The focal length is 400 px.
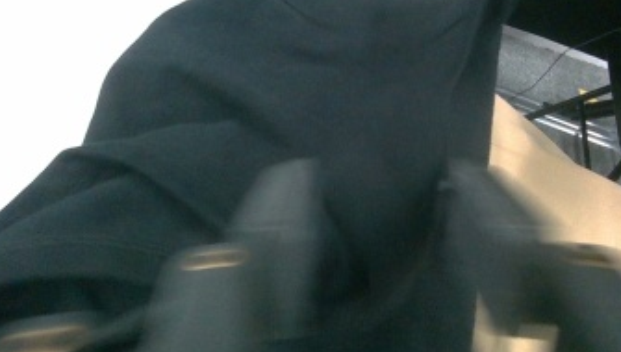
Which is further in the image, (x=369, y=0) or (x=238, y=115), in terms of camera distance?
(x=369, y=0)

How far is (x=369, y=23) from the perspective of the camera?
0.717 feet

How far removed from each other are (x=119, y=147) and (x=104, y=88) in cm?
5.0

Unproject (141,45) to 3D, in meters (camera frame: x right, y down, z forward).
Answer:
(-0.080, -0.062, 0.196)

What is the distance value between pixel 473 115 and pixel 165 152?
139mm

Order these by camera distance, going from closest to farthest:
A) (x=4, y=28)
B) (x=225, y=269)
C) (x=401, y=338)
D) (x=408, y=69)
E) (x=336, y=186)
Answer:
1. (x=225, y=269)
2. (x=401, y=338)
3. (x=336, y=186)
4. (x=408, y=69)
5. (x=4, y=28)

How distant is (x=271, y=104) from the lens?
0.185 metres

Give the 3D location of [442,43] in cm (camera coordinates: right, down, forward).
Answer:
(6.9, -7.0, 20.5)

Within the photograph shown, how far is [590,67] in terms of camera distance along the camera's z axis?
130.1cm

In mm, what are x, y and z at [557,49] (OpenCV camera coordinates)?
(799, -412, 1228)

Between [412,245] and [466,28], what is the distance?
4.87 inches

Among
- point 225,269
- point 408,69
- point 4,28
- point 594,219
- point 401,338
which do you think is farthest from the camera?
point 594,219

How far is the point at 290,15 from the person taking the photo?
0.223 meters

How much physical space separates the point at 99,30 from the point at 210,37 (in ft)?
0.284

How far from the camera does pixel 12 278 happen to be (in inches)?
3.91

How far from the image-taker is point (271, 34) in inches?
8.46

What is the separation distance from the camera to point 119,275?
110mm

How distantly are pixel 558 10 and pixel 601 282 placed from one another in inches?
51.21

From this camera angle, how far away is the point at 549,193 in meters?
0.312

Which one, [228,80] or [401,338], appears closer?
[401,338]

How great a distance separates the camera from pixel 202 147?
16.4 centimetres

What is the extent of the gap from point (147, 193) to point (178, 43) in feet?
0.305

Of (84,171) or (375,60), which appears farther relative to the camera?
(375,60)
